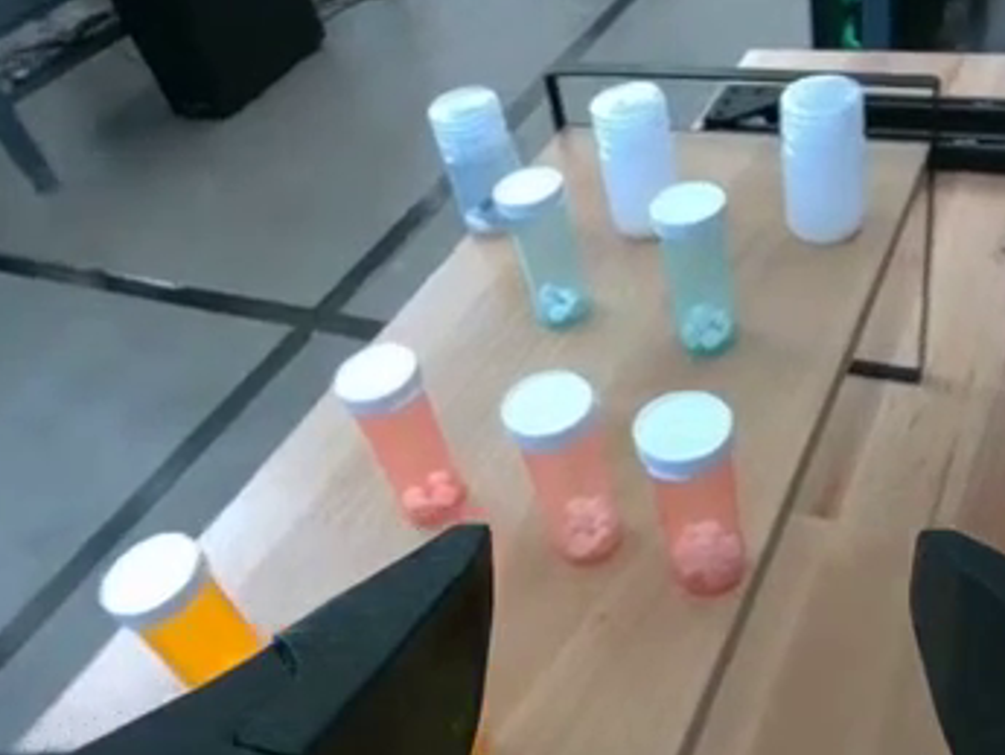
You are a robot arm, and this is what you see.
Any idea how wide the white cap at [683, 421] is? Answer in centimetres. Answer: 2.6 cm
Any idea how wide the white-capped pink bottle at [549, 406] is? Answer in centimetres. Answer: 2.2 cm
